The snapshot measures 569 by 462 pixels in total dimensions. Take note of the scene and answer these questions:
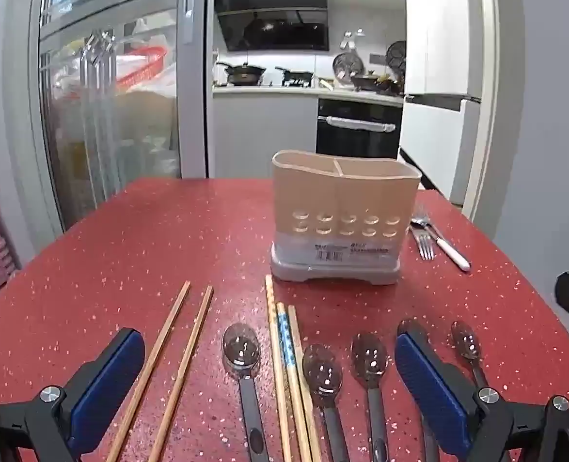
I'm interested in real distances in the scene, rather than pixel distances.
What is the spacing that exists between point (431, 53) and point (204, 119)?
81.8 centimetres

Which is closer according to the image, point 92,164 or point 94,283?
point 94,283

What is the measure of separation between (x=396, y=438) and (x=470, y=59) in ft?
2.521

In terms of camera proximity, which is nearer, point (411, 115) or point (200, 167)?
point (200, 167)

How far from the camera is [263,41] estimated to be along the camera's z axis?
217.9 cm

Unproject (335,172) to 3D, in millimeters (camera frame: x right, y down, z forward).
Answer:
(63, -71, 357)

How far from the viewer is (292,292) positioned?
0.334 metres

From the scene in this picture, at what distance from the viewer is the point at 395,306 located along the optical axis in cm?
31.7

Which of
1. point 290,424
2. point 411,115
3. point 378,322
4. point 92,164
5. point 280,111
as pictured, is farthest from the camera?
point 280,111

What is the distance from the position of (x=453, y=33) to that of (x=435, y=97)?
0.851 feet

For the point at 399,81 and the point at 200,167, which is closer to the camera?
the point at 200,167

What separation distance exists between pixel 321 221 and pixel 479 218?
1.506 ft

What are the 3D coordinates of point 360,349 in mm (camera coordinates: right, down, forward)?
(72, 108, 255)

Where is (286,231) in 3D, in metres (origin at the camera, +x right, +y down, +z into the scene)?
(0.002, 0.001, 0.338)

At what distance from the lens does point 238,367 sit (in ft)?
0.775

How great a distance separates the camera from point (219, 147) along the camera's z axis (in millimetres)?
2191

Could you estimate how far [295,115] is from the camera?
197.6 centimetres

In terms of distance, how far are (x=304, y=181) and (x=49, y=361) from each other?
32.0cm

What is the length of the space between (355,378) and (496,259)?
1.153 feet

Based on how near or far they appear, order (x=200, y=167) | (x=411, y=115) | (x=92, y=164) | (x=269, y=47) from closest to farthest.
1. (x=200, y=167)
2. (x=92, y=164)
3. (x=411, y=115)
4. (x=269, y=47)

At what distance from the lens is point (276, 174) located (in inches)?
12.39

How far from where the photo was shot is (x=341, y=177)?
0.962 feet

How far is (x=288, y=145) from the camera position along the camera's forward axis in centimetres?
208.2
